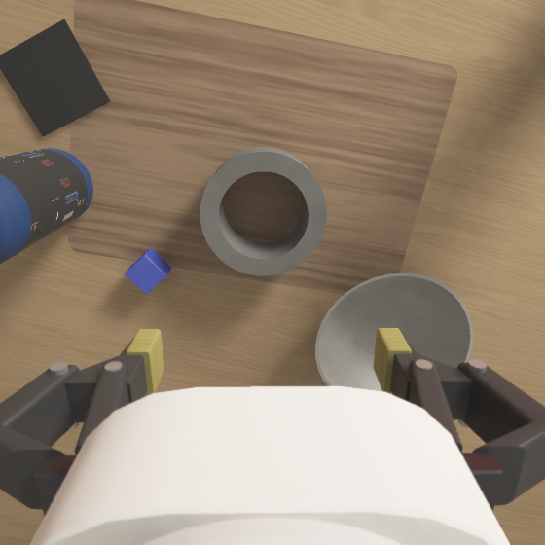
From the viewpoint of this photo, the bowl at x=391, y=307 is 46 centimetres away.
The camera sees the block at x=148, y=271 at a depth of 42 centimetres.
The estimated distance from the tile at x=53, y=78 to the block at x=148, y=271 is 18 centimetres.
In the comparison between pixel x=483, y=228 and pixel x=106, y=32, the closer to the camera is pixel x=106, y=32.
